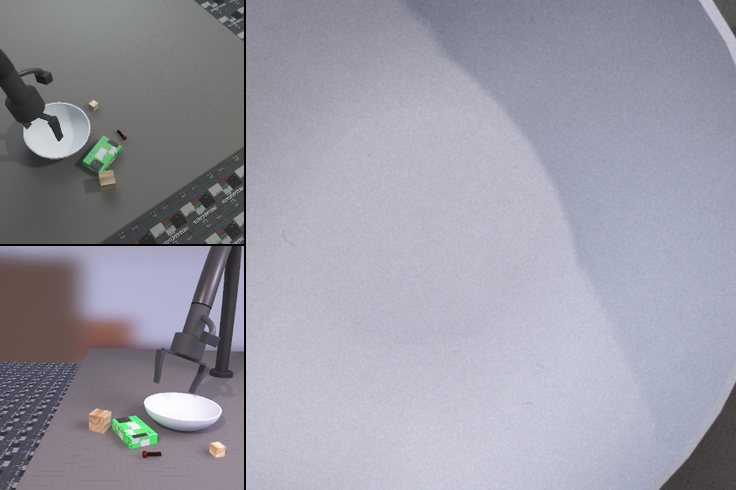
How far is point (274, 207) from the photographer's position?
0.172 m

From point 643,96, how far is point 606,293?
0.060m

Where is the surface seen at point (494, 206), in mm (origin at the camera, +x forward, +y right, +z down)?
(189, 1, -11)

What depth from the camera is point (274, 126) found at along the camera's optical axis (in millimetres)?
168

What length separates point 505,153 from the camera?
0.614ft

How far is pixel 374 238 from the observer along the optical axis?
18.0 centimetres

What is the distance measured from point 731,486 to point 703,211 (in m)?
0.116

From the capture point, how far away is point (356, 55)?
0.557 feet

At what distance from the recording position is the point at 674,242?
0.189 meters

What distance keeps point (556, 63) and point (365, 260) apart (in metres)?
0.077

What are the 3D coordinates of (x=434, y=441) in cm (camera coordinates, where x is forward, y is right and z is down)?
(18.6, -1.6, 5.7)

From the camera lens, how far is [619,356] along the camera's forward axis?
0.632 ft

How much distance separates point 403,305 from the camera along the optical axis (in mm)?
185

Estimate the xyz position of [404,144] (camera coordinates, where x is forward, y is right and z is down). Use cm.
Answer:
(17.9, -2.4, -2.8)

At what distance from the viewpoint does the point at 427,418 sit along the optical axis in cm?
18.8
